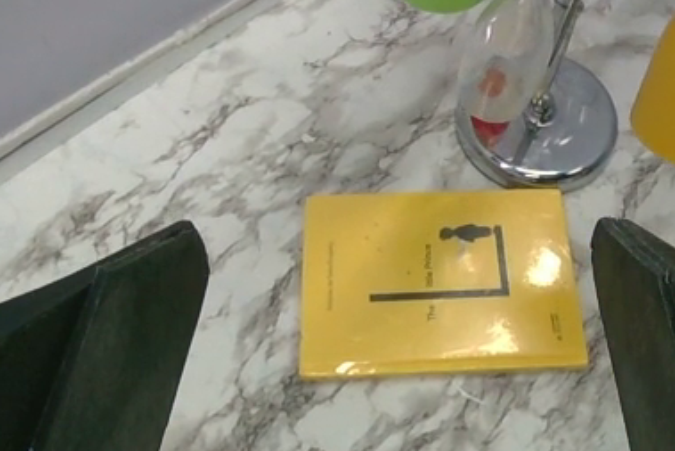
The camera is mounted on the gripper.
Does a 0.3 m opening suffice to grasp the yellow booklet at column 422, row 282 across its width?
Yes.
